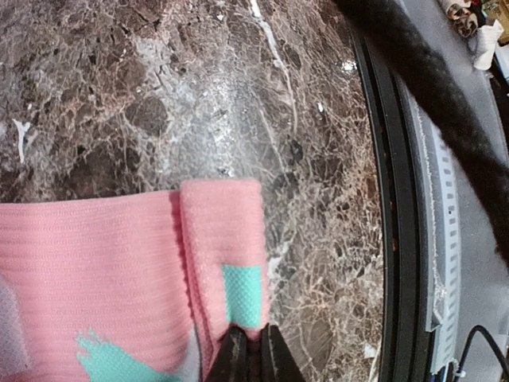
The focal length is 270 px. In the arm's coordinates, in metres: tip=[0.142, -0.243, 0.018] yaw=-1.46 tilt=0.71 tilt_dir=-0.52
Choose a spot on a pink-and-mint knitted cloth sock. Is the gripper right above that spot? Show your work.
Pink-and-mint knitted cloth sock: pixel (124, 288)
Spot straight below the gripper: (241, 328)
Offset right in the picture ≈ -0.045 m
Offset up in the picture ≈ 0.022 m
Picture right, in the arm's axes = (cos(yaw), sin(yaw)) = (cos(-1.46), sin(-1.46)) = (0.111, -0.994)
Picture up, in the arm's axes = (-sin(yaw), cos(yaw)) = (0.994, 0.111)
Move = offset right × picture right + offset up × picture up = -0.045 × (0.111, -0.994) + 0.022 × (0.994, 0.111) = (0.017, 0.047) m
Goal = tip + move = (0.142, -0.243) + (0.017, 0.047) = (0.159, -0.196) m
Length of the move = √(0.017² + 0.047²) = 0.050 m
Lined up (within 0.02 m)? 0.050 ≥ 0.02, so no
